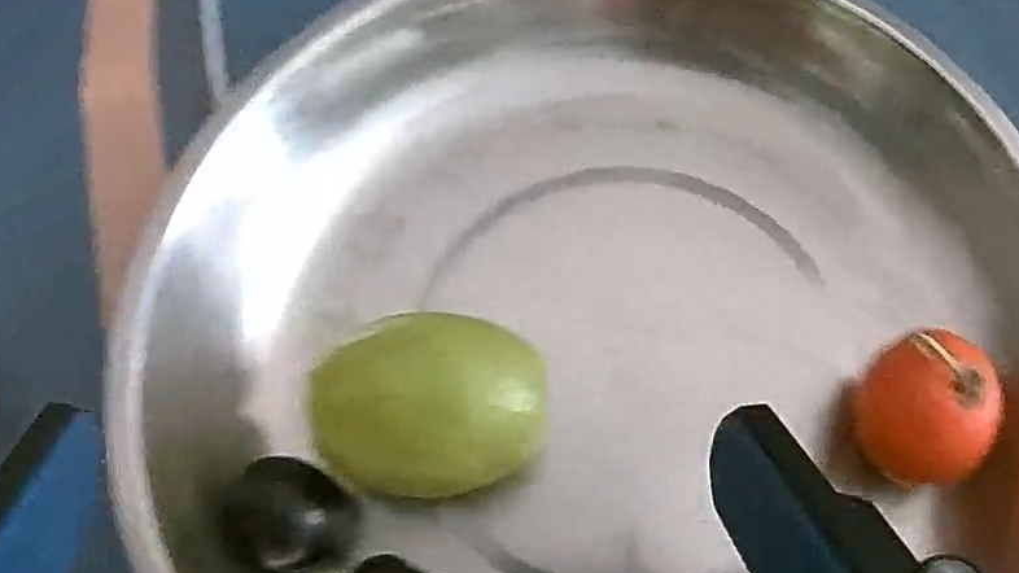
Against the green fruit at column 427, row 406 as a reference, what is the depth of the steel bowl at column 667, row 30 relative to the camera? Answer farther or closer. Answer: farther
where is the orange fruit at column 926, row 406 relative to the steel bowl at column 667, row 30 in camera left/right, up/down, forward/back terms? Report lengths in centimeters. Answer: 3.5 cm to the right / 9.3 cm down / 8.2 cm back
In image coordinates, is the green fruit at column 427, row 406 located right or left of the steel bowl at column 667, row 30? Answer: left
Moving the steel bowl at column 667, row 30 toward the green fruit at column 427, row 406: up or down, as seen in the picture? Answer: down
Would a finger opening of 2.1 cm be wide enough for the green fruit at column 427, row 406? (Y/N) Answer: N
